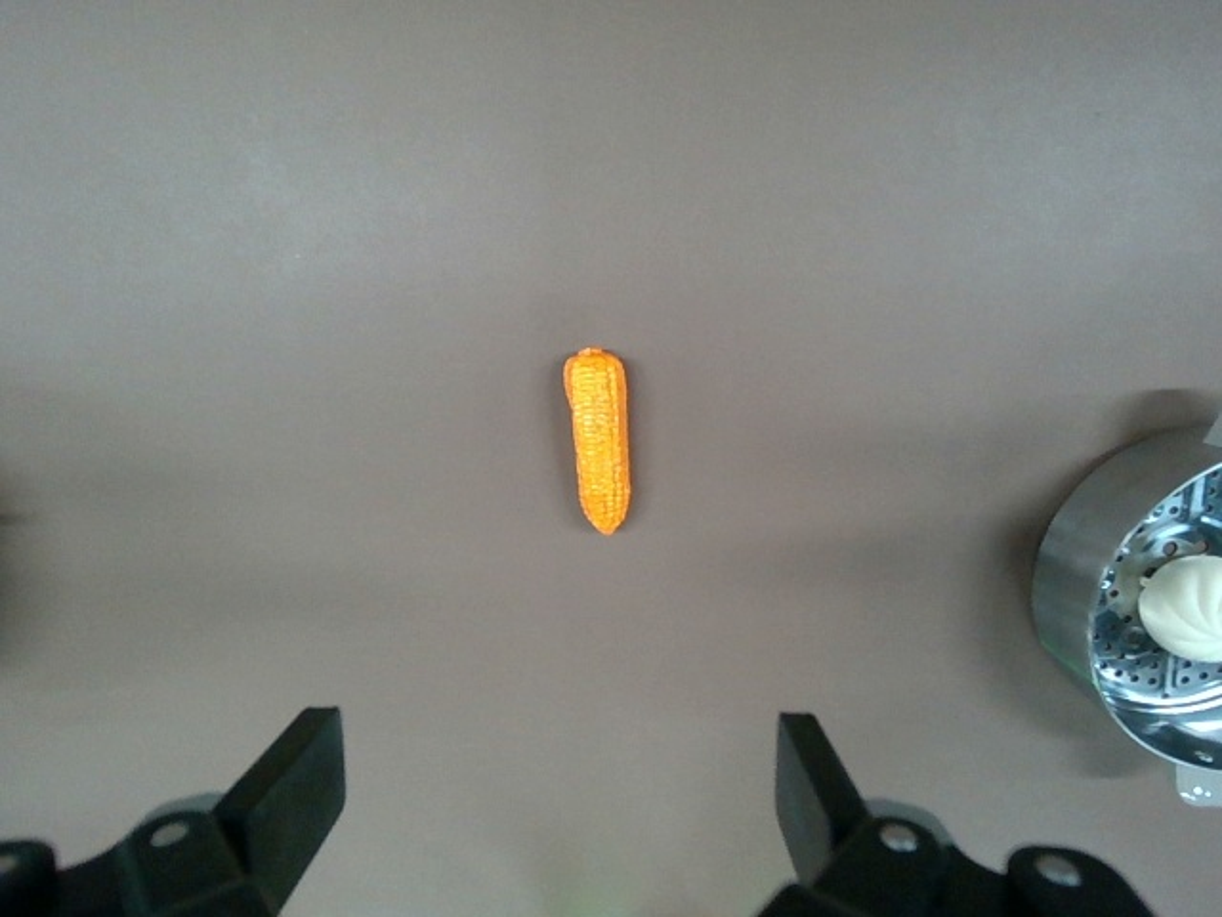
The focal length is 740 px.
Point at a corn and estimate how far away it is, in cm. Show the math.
Location: (596, 381)
Opposite edges: (592, 348), (607, 534)
Size in pixels = √((607 − 592)² + (534 − 348)²) = 187 px
True size ≈ 13.5 cm
Distance = focal length × true size / size in pixels = 740 × 13.5 / 187 = 53.4 cm
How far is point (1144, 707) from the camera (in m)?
0.58
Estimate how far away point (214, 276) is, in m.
0.53
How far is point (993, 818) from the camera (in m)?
0.62
